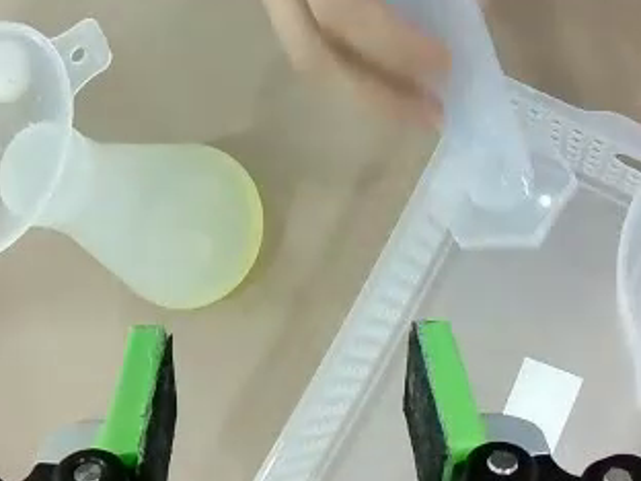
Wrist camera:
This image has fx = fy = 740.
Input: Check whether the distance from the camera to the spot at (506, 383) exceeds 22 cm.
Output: yes
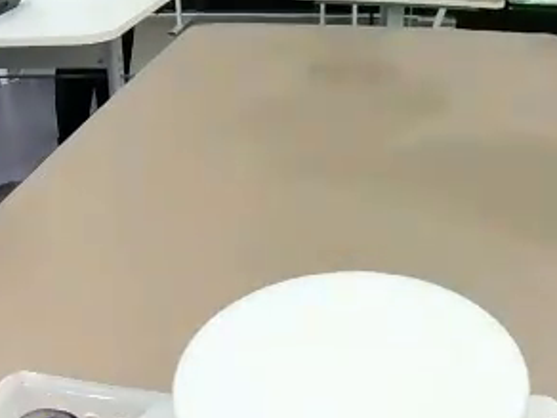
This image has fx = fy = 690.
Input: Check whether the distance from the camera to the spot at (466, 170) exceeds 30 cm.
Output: yes
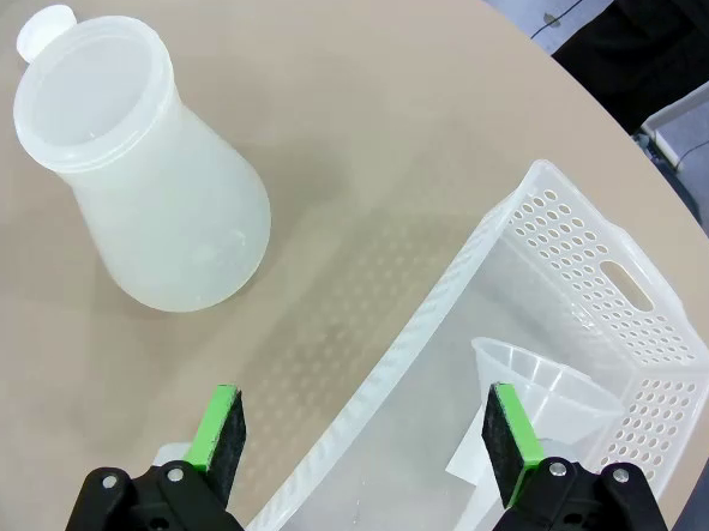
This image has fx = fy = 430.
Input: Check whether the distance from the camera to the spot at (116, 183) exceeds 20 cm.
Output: no
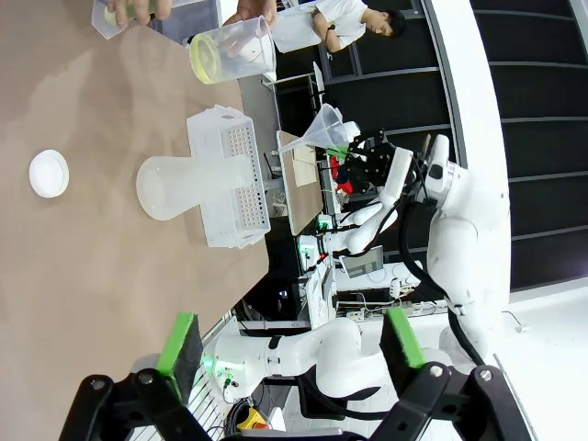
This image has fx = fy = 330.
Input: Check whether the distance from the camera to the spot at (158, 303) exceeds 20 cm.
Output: yes
